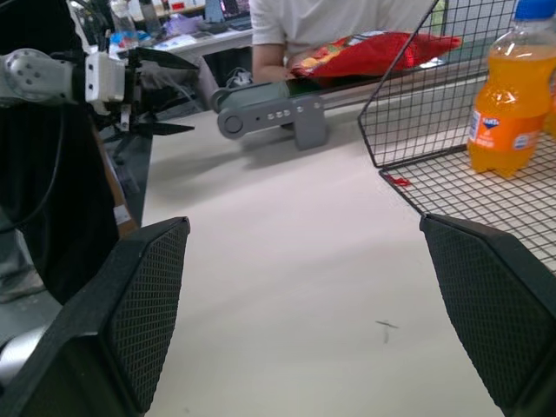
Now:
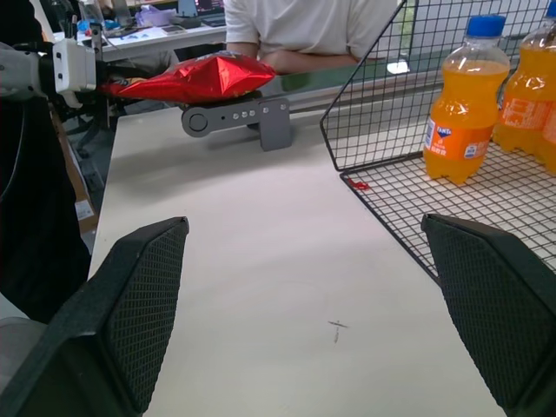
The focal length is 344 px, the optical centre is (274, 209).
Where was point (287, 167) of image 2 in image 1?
[323, 165]
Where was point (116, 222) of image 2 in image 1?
hidden
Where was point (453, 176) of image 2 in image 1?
[500, 169]
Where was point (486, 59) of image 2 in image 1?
[537, 43]
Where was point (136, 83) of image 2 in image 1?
moved
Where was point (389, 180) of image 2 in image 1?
[431, 175]
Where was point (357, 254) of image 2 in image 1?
[403, 251]
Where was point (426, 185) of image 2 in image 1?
[471, 179]
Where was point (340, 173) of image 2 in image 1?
[379, 170]
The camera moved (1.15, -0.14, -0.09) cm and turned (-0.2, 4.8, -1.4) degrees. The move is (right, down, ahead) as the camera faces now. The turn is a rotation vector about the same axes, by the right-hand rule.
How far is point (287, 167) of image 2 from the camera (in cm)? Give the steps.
Match in image 1: (323, 165)
Lens distortion: small
Corrected for the turn = (323, 165) rotated by (0.2, -4.8, 1.4) degrees = (295, 165)
Disparity in x = 295 - 287 = 8 px, too small to triangulate
Depth by eye ~ 44.3 cm
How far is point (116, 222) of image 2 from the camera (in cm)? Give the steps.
Match in image 1: hidden, so can't triangulate
Depth by eye ~ 37.2 cm
